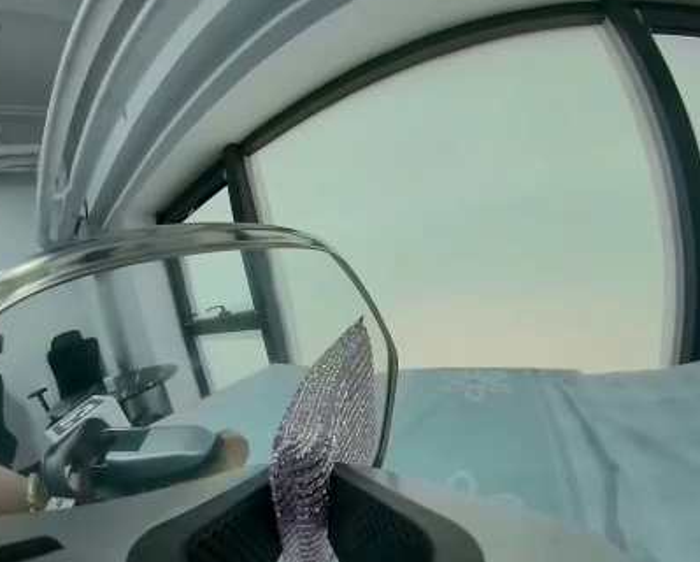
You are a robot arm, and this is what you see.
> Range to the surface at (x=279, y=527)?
about 68 millimeters
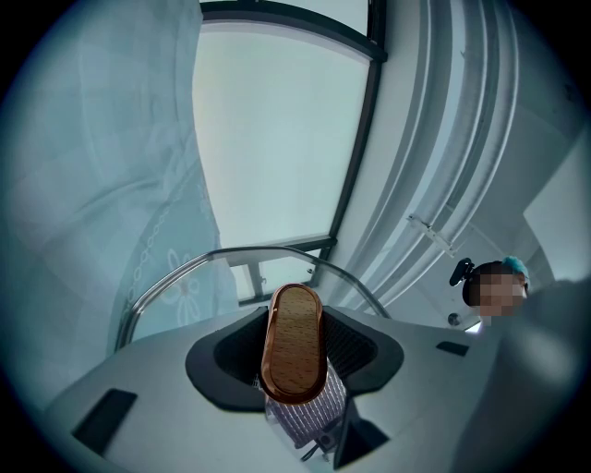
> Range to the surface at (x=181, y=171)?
about 262 millimeters
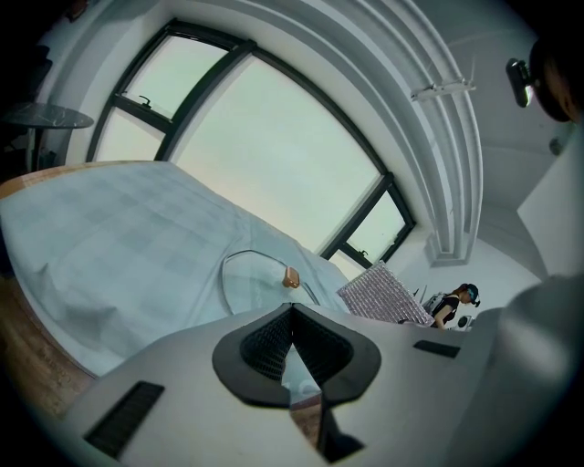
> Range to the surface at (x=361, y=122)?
about 844 millimeters
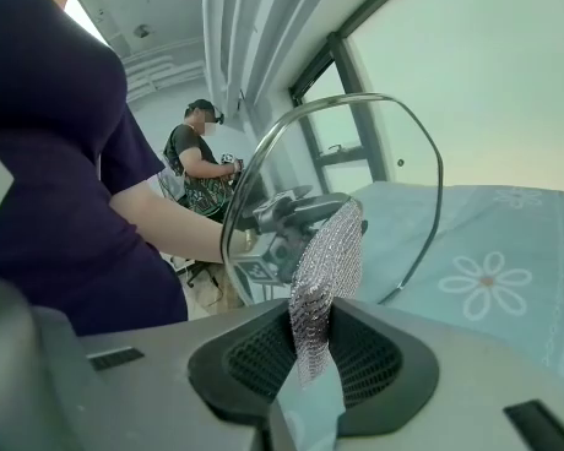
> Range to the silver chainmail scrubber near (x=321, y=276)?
about 90 millimeters
